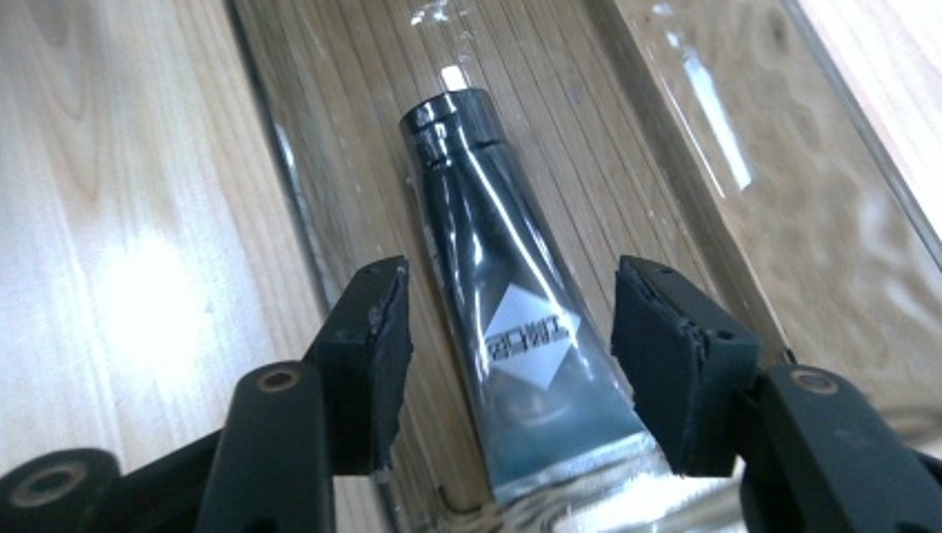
Tell me how wide the silver diamond label at [532, 332] is. In cm, please. Return JSON.
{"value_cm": 2.8}
How far is the silver diamond label at [532, 332] located from the glossy dark bottle at [558, 420] in cm? Return JSON.
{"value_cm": 3.1}
